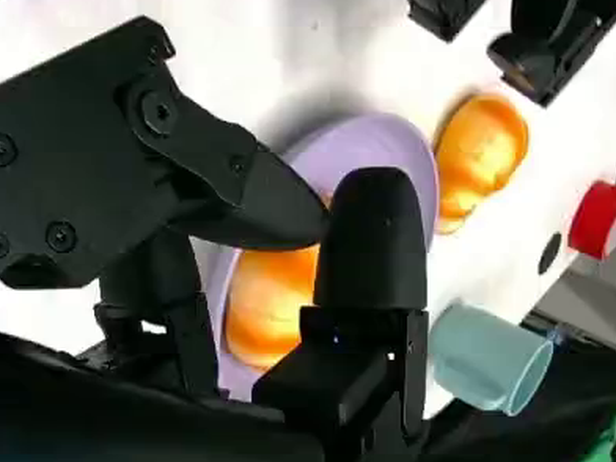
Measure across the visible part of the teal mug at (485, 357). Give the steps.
Real span ≈ 8.1 cm
Edges: (466, 401), (502, 321)
Span in the image = √((502 − 466)² + (401 − 321)²) = 88 px
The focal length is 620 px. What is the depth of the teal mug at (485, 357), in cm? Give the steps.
Depth = focal length × real span / span in the image = 620 × 8.1 / 88 = 57.1 cm
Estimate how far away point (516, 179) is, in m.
0.576
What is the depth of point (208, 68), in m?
0.260
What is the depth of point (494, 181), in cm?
44.0
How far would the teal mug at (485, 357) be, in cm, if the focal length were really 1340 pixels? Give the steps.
Depth = focal length × real span / span in the image = 1340 × 8.1 / 88 = 123.3 cm
